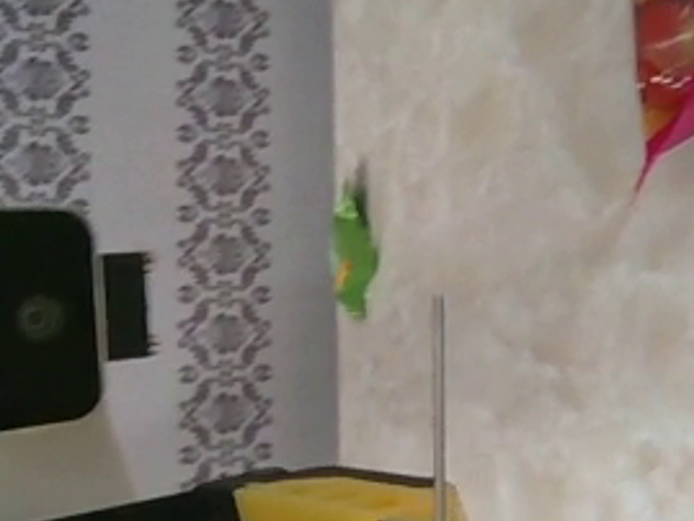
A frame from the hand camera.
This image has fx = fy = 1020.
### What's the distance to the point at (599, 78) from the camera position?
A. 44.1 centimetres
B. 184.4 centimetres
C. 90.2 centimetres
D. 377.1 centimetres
A. 44.1 centimetres

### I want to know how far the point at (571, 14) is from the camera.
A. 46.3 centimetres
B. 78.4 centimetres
A. 46.3 centimetres

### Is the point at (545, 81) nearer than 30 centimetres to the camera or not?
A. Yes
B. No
B. No

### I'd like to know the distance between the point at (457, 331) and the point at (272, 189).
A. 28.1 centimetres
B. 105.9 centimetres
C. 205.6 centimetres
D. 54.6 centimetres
A. 28.1 centimetres

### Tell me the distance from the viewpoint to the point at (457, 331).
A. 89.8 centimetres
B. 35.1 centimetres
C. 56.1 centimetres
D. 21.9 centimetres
C. 56.1 centimetres

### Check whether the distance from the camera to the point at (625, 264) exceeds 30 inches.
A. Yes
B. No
B. No

